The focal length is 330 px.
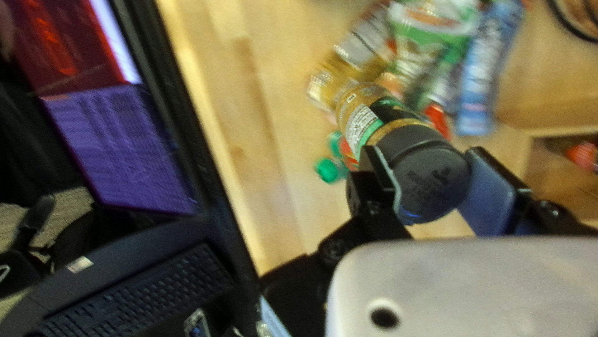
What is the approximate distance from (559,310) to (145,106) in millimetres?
341

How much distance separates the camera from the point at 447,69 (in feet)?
1.028

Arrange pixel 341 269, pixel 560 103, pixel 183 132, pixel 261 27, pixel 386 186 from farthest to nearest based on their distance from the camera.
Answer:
pixel 560 103, pixel 183 132, pixel 261 27, pixel 386 186, pixel 341 269

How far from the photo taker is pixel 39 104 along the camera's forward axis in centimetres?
41.0

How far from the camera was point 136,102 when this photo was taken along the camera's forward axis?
328 millimetres

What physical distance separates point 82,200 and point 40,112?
1164 mm

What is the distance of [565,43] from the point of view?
35.2 cm

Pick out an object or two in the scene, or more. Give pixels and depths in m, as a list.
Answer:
- spice jar (374, 119): 0.177 m
- monitor (119, 143): 0.378 m

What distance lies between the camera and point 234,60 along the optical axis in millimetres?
327

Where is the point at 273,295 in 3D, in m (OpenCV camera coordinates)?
(-0.006, 0.040, 0.099)

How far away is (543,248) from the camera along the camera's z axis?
8.6 cm

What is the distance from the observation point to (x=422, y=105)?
33.2 centimetres

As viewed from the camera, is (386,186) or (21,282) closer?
(386,186)

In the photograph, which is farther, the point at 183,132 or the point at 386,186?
the point at 183,132

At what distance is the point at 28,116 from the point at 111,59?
38.0 cm

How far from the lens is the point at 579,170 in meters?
0.417

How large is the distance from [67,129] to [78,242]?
1090 millimetres

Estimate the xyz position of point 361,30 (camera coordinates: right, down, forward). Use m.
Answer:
(0.066, -0.128, 0.315)
